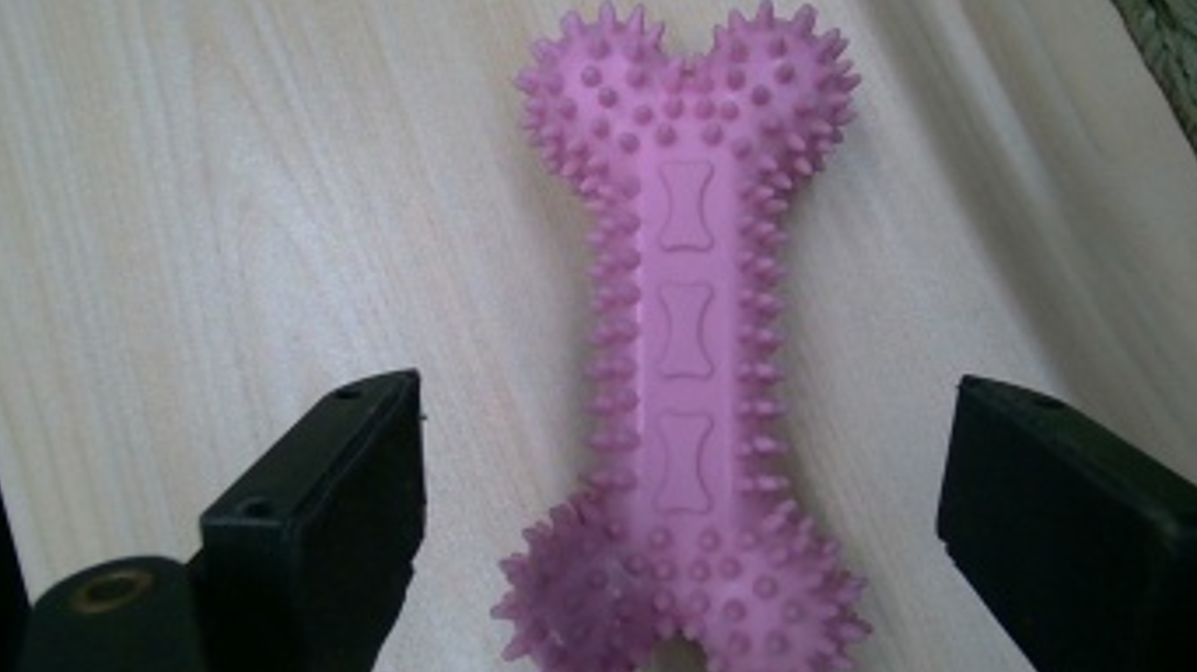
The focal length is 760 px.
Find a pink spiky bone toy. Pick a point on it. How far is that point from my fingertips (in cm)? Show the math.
Where the fingertips would meet: at (668, 404), depth ≈ 11.2 cm
Pink spiky bone toy: at (684, 551), depth ≈ 11.6 cm
Forward = object depth - fingertip depth = 11.6 - 11.2 = 0.4 cm
Right of the fingertips ≈ 0.3 cm
Down from the fingertips ≈ 2.2 cm
Straight-line distance = sqrt(forward^2 + right^2 + down^2) = sqrt(0.4^2 + 0.3^2 + 2.2^2) = 2.3 cm
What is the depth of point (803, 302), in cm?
14.7
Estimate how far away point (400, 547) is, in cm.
9.0
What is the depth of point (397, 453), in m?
0.09
